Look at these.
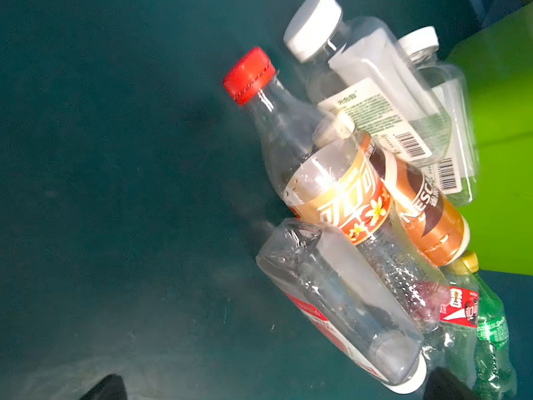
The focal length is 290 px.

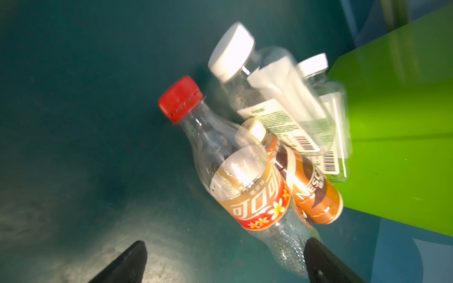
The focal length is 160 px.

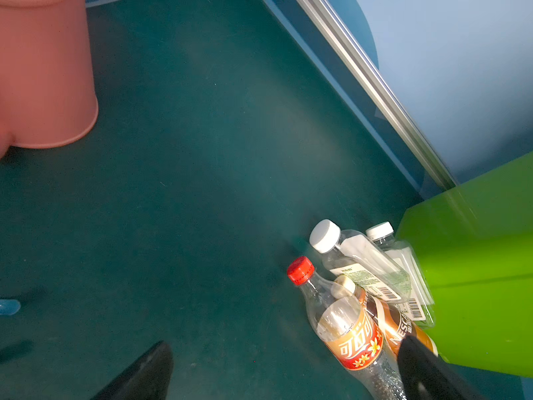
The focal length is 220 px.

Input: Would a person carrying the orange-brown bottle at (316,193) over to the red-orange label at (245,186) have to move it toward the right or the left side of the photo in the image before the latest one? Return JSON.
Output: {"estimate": "left"}
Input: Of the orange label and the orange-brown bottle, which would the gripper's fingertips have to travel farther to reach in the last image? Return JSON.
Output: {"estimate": "orange-brown bottle"}
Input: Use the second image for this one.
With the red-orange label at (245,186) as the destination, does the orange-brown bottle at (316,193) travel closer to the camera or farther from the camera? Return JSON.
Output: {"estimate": "closer"}
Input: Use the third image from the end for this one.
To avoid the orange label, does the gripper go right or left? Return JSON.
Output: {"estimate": "left"}
